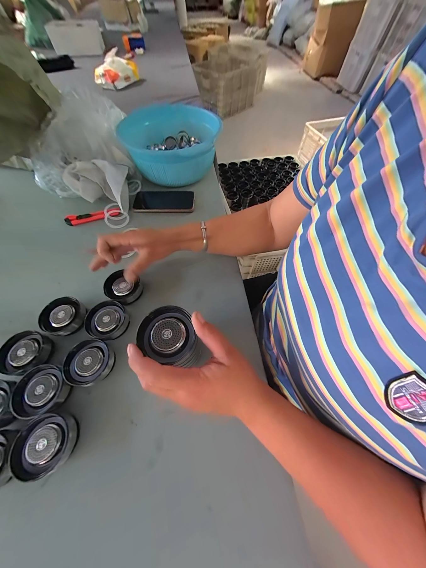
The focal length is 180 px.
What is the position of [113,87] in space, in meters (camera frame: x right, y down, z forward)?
(-0.524, -1.037, 0.971)

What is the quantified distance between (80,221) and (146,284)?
0.285 meters

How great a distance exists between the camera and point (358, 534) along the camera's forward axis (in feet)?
0.571

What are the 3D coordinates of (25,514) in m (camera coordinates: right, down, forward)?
(-0.233, 0.287, 0.229)

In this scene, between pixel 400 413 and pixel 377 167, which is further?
pixel 377 167

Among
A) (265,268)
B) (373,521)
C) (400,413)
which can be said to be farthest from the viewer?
(265,268)

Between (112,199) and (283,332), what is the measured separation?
22.01 inches

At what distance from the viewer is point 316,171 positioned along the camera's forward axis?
0.861ft

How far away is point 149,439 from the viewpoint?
0.871 ft

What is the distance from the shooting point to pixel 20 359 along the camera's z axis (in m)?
0.296

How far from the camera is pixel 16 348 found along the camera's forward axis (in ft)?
0.990

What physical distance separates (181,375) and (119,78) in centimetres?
152.4

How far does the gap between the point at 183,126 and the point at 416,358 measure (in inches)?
31.46

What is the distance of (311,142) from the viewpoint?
1455 millimetres

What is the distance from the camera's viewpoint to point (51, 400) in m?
0.272

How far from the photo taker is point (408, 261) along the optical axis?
0.162 metres

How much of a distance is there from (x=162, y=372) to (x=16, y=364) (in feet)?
0.927

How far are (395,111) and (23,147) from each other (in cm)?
77.1

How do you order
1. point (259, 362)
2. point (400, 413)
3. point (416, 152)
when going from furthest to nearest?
1. point (259, 362)
2. point (416, 152)
3. point (400, 413)

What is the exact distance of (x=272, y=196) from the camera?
0.989 m

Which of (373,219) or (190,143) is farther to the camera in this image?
(190,143)

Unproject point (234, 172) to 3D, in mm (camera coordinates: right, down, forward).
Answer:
(124, -652, 1075)

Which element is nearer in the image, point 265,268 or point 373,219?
point 373,219
